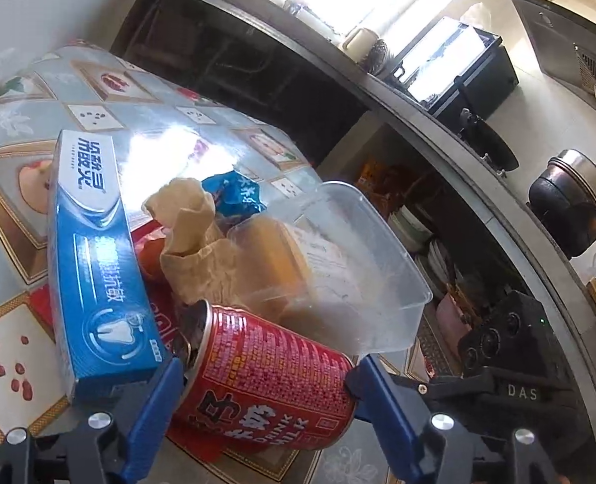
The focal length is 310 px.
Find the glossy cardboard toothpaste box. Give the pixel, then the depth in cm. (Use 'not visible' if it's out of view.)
(98, 268), 13 cm
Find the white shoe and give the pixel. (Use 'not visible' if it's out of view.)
not visible
